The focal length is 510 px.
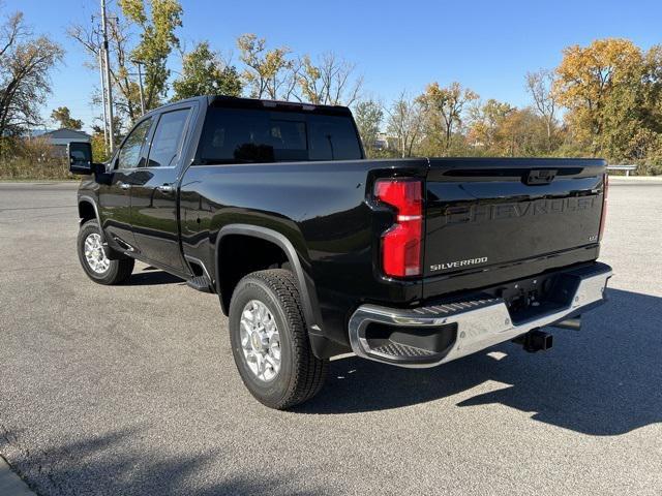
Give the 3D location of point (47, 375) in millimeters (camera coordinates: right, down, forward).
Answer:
(-2054, 924, 3668)

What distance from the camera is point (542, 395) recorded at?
3.41m

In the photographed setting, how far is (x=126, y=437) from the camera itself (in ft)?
9.41

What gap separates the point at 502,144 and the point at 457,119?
13781 mm

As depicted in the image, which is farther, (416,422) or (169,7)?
(169,7)

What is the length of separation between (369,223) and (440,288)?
495 mm

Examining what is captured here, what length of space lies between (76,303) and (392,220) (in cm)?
437

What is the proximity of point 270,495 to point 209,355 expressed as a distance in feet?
5.99

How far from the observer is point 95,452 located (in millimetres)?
2727

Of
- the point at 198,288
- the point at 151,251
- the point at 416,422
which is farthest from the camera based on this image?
the point at 151,251

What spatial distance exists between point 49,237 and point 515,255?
9559 millimetres

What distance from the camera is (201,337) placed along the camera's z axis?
4.46 m

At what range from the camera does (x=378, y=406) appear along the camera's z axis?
3.27 m

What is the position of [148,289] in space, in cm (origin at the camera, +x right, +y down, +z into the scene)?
(-217, 50, 602)

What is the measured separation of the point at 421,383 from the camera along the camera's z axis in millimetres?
3600

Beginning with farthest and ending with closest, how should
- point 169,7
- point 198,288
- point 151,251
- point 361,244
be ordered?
1. point 169,7
2. point 151,251
3. point 198,288
4. point 361,244

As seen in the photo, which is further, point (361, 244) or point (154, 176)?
point (154, 176)

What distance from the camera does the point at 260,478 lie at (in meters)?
2.51

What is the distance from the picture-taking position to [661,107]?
40875mm

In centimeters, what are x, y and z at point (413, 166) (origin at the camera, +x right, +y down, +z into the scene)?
(38, -38, 237)

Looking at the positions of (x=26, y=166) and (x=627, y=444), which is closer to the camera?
(x=627, y=444)

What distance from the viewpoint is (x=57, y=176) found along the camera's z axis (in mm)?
33312

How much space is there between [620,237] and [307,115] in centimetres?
764
